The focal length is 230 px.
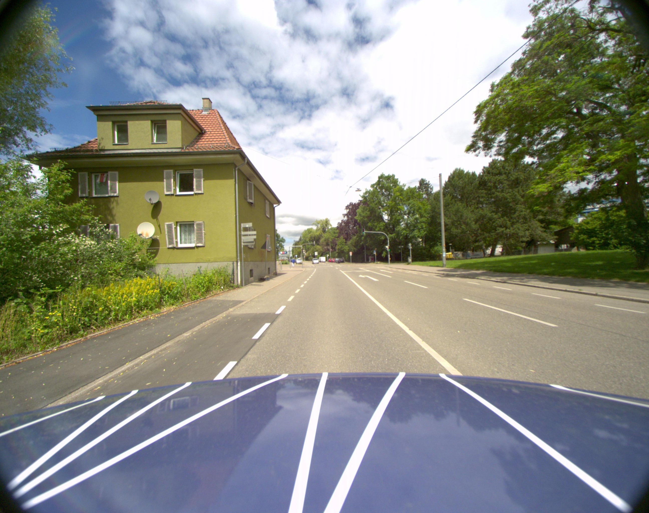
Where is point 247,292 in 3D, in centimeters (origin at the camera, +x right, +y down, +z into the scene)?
(-382, 165, 1115)

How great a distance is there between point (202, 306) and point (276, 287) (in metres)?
5.32

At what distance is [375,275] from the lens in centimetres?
1871

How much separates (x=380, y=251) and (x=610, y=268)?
36917mm

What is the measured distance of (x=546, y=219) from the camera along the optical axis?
41347 millimetres

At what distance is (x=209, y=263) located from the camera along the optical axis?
11776 millimetres

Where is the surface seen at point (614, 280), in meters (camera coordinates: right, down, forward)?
(12.74, 0.95, 10.06)

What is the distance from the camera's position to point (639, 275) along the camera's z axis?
10145mm

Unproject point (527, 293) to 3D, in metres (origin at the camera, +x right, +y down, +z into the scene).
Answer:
(8.24, 1.41, 9.32)

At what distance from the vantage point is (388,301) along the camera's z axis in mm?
8174

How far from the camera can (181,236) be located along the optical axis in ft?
39.7

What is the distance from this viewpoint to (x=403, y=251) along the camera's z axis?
2059 inches

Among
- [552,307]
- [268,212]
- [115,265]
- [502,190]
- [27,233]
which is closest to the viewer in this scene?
[27,233]

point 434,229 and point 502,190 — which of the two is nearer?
point 502,190

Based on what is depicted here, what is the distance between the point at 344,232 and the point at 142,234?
6233 centimetres

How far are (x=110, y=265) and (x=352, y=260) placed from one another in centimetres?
6179

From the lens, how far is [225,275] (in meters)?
11.1

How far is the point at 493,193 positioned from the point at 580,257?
25285 millimetres

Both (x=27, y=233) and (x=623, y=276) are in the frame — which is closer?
(x=27, y=233)

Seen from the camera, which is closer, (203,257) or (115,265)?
(115,265)

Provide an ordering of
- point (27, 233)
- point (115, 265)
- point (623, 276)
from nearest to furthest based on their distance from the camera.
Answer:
point (27, 233), point (115, 265), point (623, 276)

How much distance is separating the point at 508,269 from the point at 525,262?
4.58 metres

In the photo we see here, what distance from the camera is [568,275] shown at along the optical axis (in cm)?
1206
